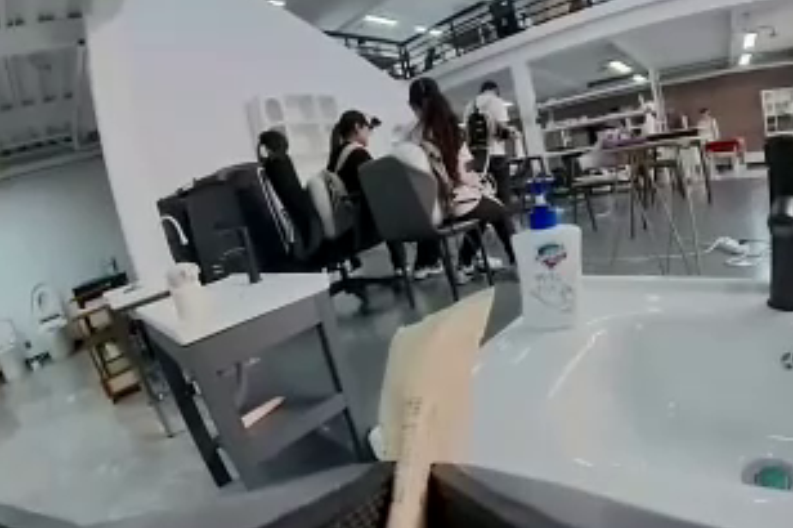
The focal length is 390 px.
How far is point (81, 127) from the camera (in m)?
3.604
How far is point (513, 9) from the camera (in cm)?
588.6
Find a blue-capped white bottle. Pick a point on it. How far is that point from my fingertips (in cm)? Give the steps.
Where the fingertips would meet: at (397, 456), depth ≈ 10.7 cm
Blue-capped white bottle: at (552, 248), depth ≈ 40.4 cm
Forward = object depth − fingertip depth = 40.4 − 10.7 = 29.7 cm
Right of the fingertips ≈ 14.7 cm
Down from the fingertips ≈ -7.9 cm
Straight-line distance = √(forward² + right² + down²) = √(29.7² + 14.7² + (-7.9)²) = 34.1 cm
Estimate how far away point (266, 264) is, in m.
2.540
